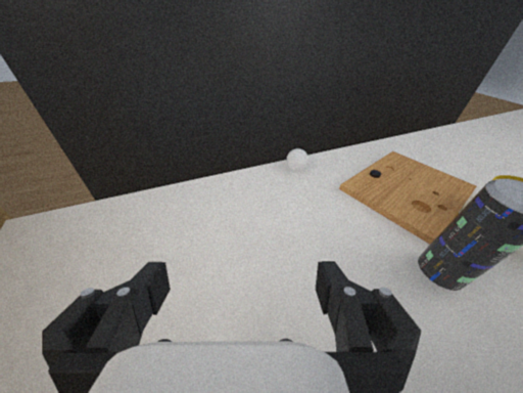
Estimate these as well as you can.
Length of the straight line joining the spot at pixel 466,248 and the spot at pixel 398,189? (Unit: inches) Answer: 7.1 in
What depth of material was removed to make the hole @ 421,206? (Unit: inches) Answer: 0.4 in
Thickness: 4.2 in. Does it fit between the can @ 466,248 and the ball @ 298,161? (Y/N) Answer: Y
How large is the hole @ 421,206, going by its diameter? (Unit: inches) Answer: 1.2 in
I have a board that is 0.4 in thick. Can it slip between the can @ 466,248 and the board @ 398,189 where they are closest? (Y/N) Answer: Y
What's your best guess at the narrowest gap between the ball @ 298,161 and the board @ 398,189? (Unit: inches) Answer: 3.0 in
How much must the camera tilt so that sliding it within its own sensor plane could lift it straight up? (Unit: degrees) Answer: 42 degrees
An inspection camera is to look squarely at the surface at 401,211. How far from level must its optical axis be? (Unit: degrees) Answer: 90 degrees
